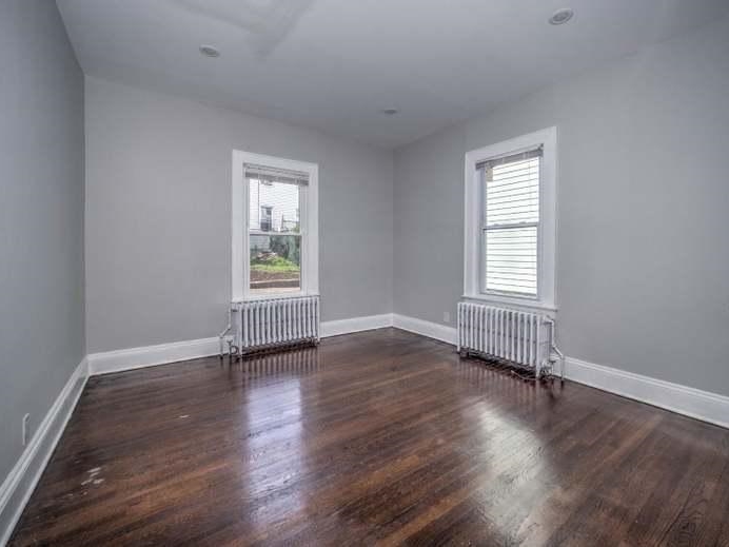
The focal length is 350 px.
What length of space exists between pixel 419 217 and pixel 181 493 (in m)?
4.29

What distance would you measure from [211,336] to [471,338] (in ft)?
10.0

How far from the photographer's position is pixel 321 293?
16.4 ft

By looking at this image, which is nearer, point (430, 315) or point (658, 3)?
point (658, 3)

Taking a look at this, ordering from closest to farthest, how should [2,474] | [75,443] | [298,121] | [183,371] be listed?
[2,474] → [75,443] → [183,371] → [298,121]

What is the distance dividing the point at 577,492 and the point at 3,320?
2864mm

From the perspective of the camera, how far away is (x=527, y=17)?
2511 mm

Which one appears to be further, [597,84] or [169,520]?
[597,84]

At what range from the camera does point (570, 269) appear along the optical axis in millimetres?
3389

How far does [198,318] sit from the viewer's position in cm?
403

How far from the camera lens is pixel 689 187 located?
8.62 ft

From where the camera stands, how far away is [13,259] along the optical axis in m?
1.69

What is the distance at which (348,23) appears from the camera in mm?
2606

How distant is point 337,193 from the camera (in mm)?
5072

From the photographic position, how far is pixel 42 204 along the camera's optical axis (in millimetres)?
2117

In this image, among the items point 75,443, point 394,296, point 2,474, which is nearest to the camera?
point 2,474

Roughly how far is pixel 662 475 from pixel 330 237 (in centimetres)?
412

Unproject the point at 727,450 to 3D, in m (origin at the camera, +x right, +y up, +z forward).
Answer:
(2.23, -1.09, 2.14)

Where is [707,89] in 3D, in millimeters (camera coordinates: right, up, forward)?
(2512, 1350, 2551)

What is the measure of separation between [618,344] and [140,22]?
4.65 metres

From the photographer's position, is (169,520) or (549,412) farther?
(549,412)

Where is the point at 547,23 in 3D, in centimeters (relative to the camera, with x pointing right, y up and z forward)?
(135, 184, 257)

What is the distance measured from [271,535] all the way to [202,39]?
338 centimetres
